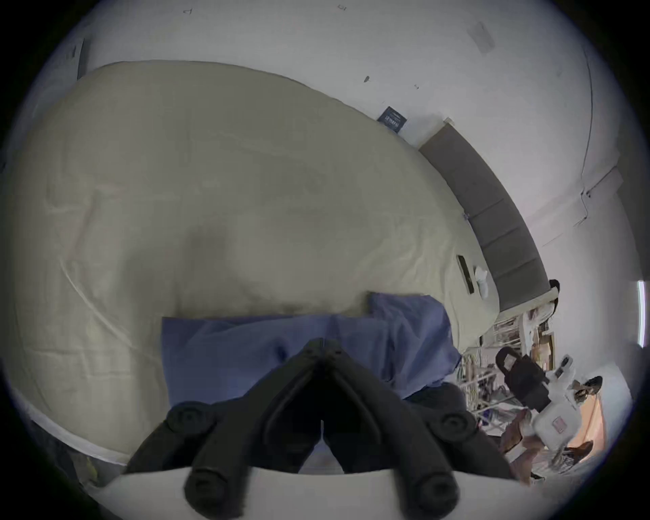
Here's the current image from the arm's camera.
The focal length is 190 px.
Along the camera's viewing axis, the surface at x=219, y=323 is 14.7 cm out.
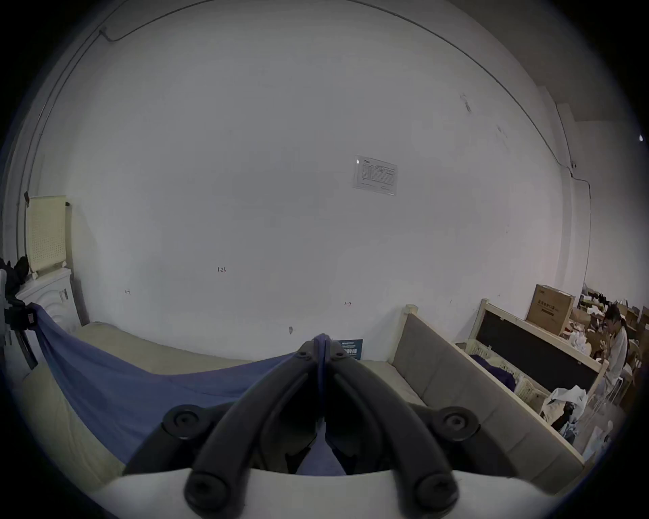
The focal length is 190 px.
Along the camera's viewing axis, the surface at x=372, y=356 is 103.4 cm out.
